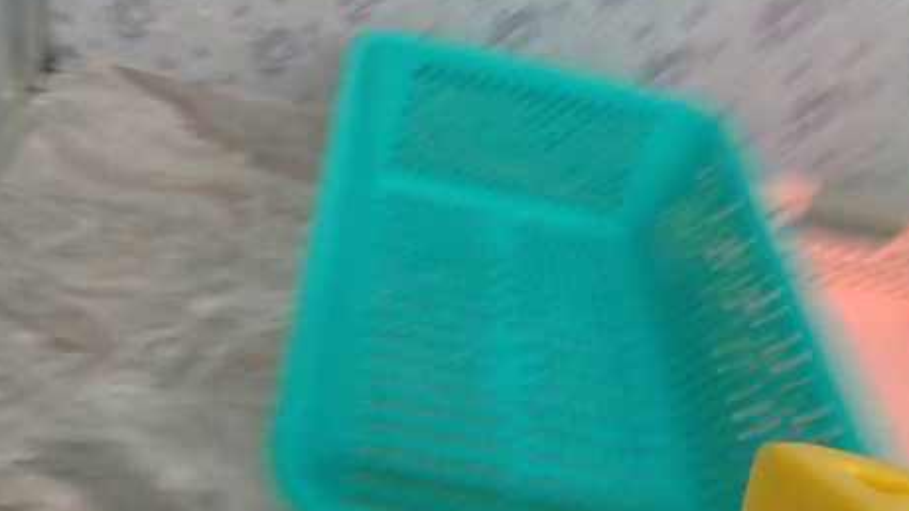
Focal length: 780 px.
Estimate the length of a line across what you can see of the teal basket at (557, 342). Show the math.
Physical span ≈ 25.4 cm
Edge pixels: (303, 285), (841, 392)
Span in the image = √((841 − 303)² + (392 − 285)²) = 549 px
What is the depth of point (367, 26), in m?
0.58
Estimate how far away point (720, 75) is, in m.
0.56
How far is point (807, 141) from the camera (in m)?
0.58
